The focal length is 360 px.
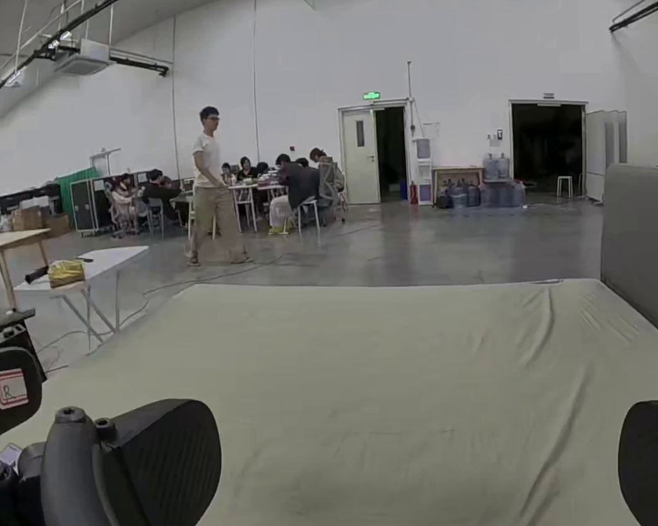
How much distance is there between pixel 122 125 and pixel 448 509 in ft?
36.239

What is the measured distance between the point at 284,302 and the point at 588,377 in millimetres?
1159

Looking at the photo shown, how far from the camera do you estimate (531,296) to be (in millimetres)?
1205

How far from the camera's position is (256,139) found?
24.969 feet

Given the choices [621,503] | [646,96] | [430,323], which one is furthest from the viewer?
[646,96]

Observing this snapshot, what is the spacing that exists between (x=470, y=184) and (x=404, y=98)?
86.25 inches

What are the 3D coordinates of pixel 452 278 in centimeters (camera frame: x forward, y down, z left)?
(295.9, 14.6, -106.5)

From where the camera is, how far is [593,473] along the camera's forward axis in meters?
0.450

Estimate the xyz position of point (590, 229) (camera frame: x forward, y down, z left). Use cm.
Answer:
(388.2, -40.9, -349.6)

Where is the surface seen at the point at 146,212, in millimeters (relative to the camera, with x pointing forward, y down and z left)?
(6110, -838, 3410)

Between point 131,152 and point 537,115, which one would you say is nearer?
point 537,115

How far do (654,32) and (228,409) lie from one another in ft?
30.457

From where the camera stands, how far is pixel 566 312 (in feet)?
3.367

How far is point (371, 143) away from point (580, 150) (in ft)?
14.888

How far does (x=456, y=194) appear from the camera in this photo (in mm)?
6062

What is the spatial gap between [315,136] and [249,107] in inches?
69.22

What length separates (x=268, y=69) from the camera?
7076 millimetres

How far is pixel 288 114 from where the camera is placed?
724.0 cm

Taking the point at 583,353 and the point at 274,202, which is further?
the point at 274,202

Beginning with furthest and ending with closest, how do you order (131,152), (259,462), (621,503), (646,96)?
(131,152), (646,96), (259,462), (621,503)

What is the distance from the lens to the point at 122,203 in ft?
20.998

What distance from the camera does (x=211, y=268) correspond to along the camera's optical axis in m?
4.029

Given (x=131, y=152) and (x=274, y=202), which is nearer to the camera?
(x=274, y=202)
